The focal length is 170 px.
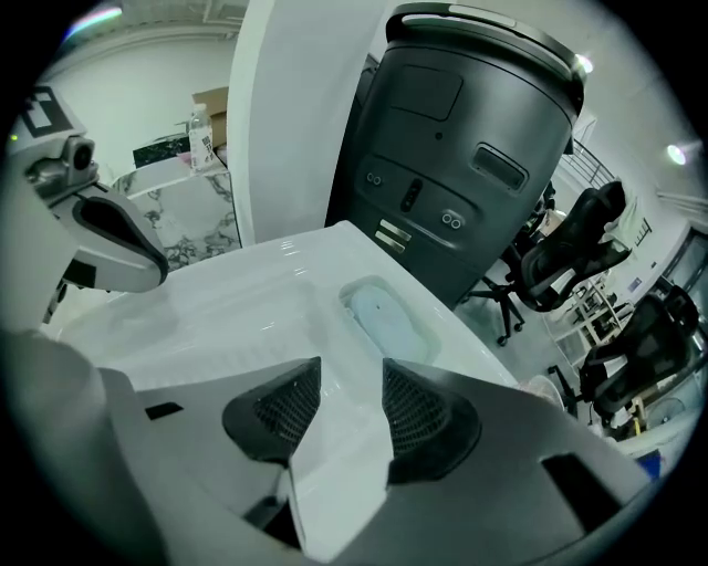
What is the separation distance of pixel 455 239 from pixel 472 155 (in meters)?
0.198

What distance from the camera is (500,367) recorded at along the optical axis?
164 mm

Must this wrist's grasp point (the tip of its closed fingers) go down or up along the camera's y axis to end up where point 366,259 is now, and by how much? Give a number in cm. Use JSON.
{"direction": "up", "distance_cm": 8.1}

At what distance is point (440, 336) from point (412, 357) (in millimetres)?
47

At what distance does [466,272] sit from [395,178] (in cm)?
31.3

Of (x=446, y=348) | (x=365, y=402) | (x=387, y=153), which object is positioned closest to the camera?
(x=365, y=402)

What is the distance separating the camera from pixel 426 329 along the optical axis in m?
0.186

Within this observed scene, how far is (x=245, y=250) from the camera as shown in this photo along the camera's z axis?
190 millimetres

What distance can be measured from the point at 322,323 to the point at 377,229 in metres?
0.373

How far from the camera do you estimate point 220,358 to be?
0.425 ft

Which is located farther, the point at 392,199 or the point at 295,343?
the point at 392,199

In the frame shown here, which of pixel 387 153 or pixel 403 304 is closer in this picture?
pixel 403 304

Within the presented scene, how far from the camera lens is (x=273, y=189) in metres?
0.335

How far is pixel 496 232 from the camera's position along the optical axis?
12.48 inches

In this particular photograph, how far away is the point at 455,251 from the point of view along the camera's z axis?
0.389 meters

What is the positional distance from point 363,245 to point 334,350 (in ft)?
0.516

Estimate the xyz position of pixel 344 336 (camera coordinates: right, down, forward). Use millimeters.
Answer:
(-12, 66, 183)

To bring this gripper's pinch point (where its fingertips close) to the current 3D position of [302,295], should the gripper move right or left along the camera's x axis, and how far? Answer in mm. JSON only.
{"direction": "left", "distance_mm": 56}

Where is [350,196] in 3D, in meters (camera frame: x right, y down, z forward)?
(-0.015, -0.257, 0.489)

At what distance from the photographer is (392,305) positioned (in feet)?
0.639

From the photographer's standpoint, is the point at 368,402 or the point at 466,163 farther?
the point at 466,163

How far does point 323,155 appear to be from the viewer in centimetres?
35.9

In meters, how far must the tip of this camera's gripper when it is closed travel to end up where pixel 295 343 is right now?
0.085

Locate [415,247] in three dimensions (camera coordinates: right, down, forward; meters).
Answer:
(0.167, -0.087, 0.442)

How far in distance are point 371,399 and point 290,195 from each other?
0.442 m

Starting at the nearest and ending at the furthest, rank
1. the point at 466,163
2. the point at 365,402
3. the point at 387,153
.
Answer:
1. the point at 365,402
2. the point at 466,163
3. the point at 387,153

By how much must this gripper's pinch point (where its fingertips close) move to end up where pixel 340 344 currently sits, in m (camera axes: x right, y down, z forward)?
(-0.010, 0.021, 0.073)
